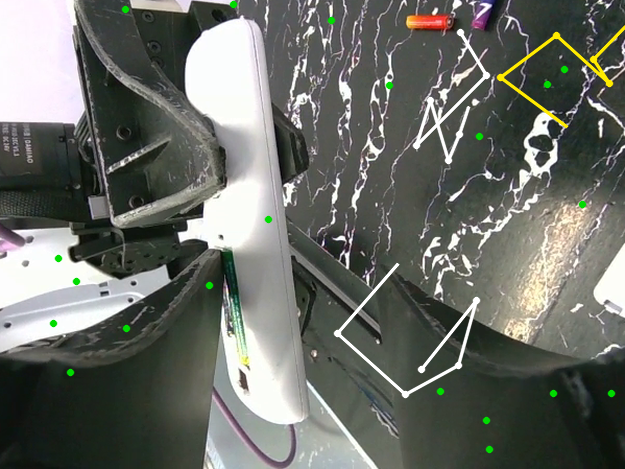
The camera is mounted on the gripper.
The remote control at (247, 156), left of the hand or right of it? Left
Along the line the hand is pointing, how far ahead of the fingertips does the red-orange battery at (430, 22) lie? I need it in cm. 26.0 centimeters
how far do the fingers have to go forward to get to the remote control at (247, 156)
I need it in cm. 1.8 centimeters
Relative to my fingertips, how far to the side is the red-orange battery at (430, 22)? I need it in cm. Right: 10.0 centimeters
